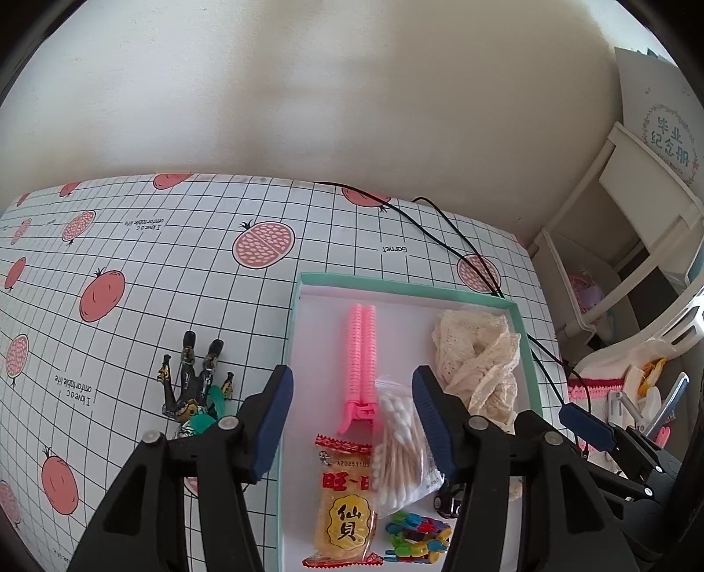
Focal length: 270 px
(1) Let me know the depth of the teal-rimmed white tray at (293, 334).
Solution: That's 20.7 cm.
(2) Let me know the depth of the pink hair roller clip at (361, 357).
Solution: That's 20.2 cm.
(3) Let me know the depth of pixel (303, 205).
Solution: That's 31.5 cm.
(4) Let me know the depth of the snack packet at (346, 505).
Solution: That's 13.9 cm.
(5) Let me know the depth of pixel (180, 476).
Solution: That's 6.1 cm.
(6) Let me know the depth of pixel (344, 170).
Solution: That's 39.0 cm.
